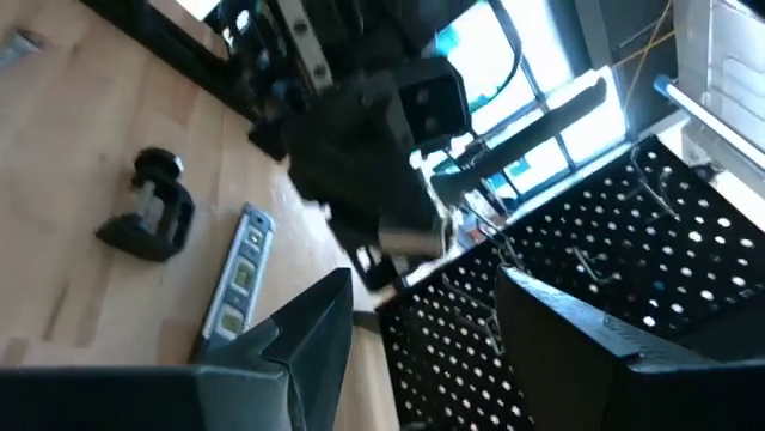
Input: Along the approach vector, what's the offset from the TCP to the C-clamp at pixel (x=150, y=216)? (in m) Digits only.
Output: 0.226
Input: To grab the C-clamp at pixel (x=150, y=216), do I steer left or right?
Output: left
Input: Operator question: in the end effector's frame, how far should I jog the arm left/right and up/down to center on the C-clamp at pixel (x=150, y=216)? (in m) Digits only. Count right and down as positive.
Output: [-0.226, 0.065]
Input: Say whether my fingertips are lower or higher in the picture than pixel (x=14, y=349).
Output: higher
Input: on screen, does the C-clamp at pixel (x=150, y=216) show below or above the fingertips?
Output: above
